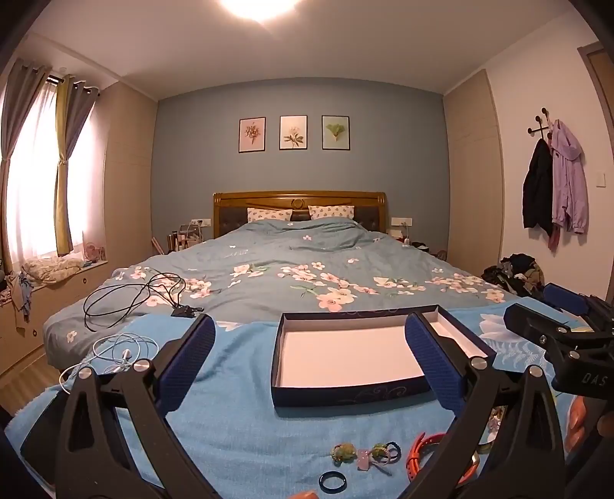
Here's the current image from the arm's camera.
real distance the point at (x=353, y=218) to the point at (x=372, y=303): 1.71 meters.
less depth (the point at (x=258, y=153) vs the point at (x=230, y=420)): The point at (x=230, y=420).
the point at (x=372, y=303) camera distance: 0.65 meters.
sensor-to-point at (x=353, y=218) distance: 2.28 meters.
